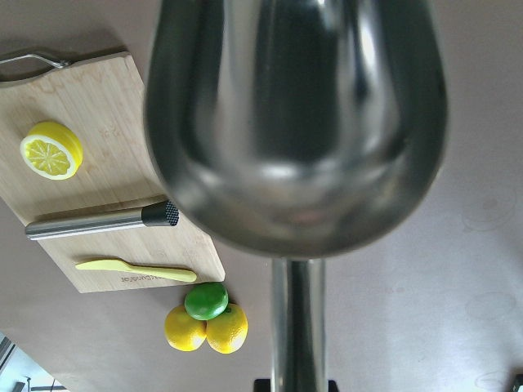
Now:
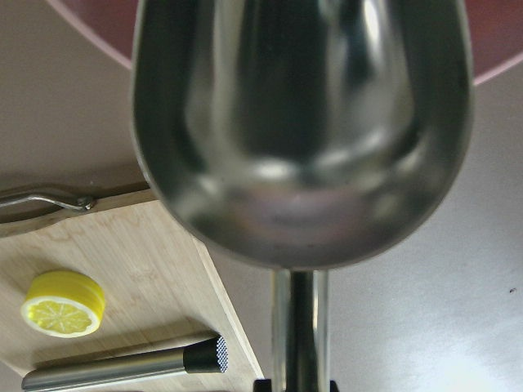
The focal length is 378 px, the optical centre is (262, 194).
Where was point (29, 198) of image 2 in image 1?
[26, 55]
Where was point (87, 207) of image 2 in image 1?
[66, 64]
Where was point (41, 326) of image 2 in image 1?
[35, 166]
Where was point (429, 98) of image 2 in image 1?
moved
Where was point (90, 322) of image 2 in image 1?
[69, 165]
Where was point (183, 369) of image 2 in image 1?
[141, 222]
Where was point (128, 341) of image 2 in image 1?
[104, 200]
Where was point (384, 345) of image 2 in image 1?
hidden
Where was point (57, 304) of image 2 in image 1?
[45, 143]
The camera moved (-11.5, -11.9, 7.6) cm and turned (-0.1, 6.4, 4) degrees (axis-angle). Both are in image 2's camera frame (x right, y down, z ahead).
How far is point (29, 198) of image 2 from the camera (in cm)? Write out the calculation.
Same point in image 1: (26, 55)
Lens distortion: small
With the camera's turn undone = (26, 55) rotated by (0.1, -6.4, -4) degrees = (-48, 62)
Shift in y = 62 − 198 = -136 px
Pixels from centre = 62 − 194 = -132 px
Depth = (focal length × move down − pixels from centre × move ahead) ÷ shift = (378 × (-11.9) − (-132) × 7.6) ÷ (-136) = (-4498.2 − (-1003.2)) ÷ (-136) = -3495 ÷ (-136) = 25.7 cm
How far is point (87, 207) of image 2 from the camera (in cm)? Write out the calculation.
Same point in image 1: (66, 64)
Lens distortion: small
With the camera's turn undone = (66, 64) rotated by (0.1, -6.4, -4) degrees = (-1, 71)
Shift in y = 71 − 207 = -136 px
Pixels from centre = 71 − 194 = -123 px
Depth = (focal length × move down − pixels from centre × move ahead) ÷ shift = (378 × (-11.9) − (-123) × 7.6) ÷ (-136) = (-4498.2 − (-934.8)) ÷ (-136) = -3563.4 ÷ (-136) = 26.2 cm
